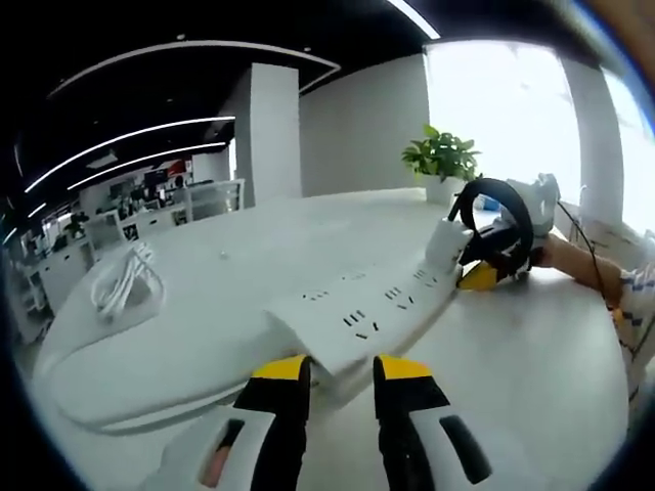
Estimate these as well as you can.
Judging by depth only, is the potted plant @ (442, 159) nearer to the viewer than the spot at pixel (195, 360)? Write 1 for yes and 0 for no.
0

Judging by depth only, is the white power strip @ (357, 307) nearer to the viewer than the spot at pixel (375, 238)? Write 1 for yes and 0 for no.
1

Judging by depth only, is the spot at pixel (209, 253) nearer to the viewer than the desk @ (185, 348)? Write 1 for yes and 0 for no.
0

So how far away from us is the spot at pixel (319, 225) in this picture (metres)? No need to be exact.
about 0.43 m

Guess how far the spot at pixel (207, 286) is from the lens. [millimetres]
about 214 mm

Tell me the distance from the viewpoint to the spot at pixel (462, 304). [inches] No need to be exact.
about 7 in

